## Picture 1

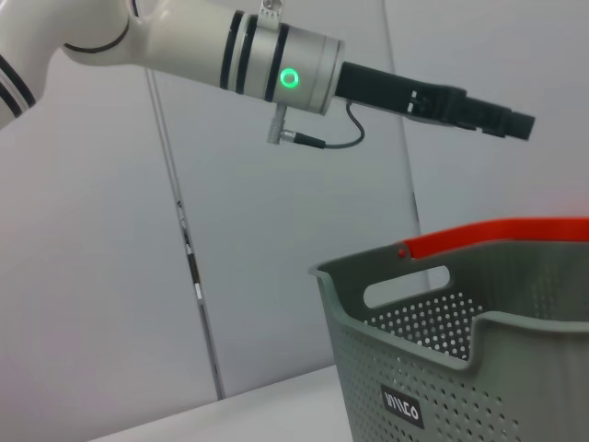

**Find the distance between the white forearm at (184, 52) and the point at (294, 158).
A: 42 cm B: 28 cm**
A

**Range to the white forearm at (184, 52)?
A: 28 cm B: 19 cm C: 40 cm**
C

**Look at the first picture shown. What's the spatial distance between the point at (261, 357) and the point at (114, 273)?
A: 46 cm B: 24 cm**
B

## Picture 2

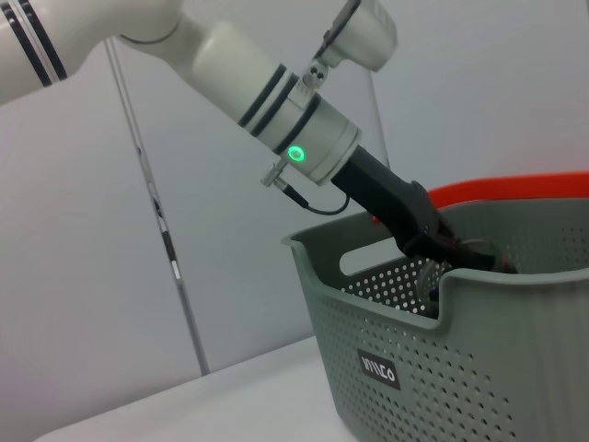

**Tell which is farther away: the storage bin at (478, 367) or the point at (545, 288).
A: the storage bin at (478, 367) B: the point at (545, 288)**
A

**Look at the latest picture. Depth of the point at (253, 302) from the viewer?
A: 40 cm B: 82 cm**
B

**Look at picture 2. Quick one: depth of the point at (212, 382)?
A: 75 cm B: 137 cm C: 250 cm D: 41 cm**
A

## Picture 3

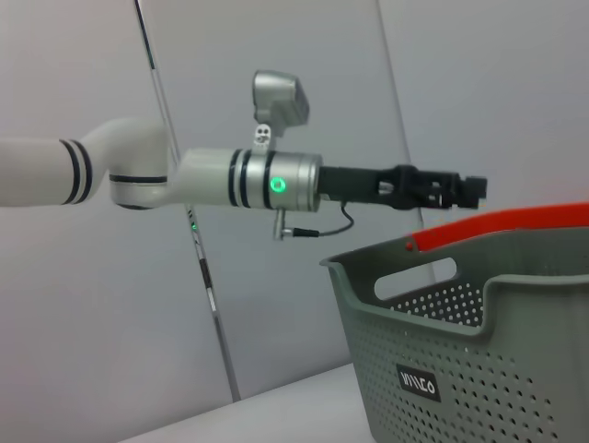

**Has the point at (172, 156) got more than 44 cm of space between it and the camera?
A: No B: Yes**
B

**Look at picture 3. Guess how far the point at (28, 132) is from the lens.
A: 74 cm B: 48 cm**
A

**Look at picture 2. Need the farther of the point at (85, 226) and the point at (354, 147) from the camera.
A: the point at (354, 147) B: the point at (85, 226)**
B

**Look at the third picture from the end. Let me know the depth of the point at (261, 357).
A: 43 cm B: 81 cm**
B

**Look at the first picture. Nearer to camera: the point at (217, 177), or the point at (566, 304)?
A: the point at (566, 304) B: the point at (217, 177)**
A

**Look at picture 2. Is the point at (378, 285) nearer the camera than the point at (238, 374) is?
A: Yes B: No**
A

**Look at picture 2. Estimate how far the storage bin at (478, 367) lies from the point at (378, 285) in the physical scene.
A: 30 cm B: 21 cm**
A

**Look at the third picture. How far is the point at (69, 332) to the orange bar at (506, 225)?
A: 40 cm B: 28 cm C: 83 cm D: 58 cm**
D

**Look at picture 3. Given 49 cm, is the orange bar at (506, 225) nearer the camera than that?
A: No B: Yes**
A

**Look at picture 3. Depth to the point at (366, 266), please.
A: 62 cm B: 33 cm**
A

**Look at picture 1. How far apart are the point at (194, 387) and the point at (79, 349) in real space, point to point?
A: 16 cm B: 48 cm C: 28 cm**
A

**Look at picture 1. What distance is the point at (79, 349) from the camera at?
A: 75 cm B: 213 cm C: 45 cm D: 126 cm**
A

